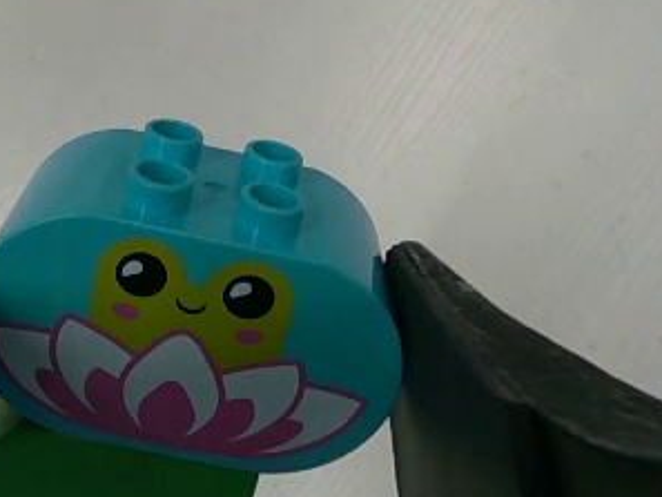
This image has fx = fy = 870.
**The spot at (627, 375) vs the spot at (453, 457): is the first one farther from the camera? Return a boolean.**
True

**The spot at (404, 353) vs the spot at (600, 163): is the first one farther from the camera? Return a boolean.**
False

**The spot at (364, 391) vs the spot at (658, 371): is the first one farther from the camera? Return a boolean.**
False

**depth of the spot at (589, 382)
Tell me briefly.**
3.7 in from the camera.

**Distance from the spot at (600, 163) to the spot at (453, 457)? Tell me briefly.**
Straight line: 10.3 in.

